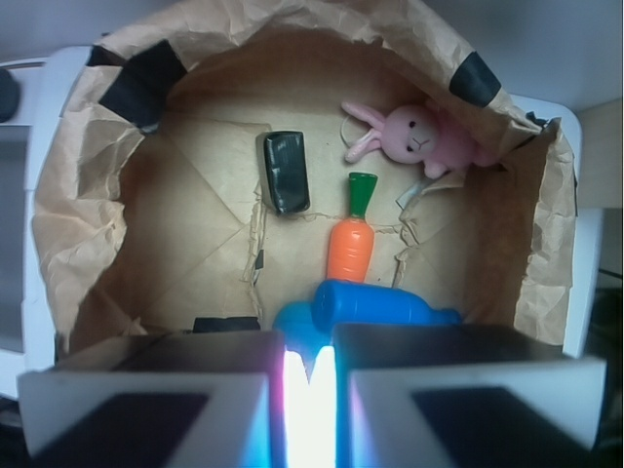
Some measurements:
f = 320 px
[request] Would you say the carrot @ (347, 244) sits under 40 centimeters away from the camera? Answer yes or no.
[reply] yes
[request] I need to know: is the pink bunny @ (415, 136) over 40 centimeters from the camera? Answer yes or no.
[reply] no
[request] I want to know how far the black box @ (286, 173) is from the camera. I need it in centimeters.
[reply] ~20.9 centimeters
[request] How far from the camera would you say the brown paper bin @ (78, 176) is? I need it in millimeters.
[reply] ~122 millimeters
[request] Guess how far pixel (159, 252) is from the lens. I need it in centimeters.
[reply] ~23.0 centimeters
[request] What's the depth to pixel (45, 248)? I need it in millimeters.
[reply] ~123 millimeters
